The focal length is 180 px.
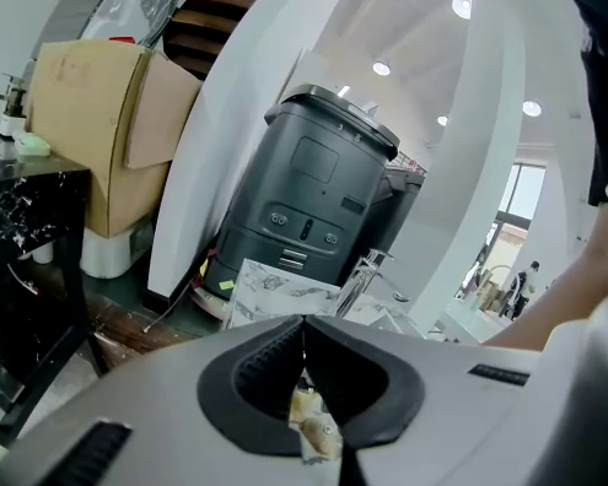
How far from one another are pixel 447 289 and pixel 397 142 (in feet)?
1.876

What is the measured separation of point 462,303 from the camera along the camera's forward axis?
884mm

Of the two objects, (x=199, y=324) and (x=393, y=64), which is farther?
(x=393, y=64)

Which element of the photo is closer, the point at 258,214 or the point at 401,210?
the point at 258,214

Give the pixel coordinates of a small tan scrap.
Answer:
[315,430]

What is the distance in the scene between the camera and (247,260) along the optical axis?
0.377 m

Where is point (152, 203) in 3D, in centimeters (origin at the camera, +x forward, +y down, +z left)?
(48.2, -11.7, 47.9)

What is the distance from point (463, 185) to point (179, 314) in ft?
3.806

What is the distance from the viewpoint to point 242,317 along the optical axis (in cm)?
23.5

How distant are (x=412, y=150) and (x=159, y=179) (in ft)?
19.489

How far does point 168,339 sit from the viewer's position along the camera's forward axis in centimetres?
56.7

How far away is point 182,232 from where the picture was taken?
0.560 meters

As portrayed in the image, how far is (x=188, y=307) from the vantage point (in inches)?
28.61

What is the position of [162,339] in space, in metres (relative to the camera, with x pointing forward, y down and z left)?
(0.554, 0.367, 0.513)

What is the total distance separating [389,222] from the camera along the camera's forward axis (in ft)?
3.248

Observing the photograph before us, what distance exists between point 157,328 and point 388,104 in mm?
5965

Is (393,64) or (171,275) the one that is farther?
(393,64)

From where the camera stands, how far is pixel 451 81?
3.155 metres
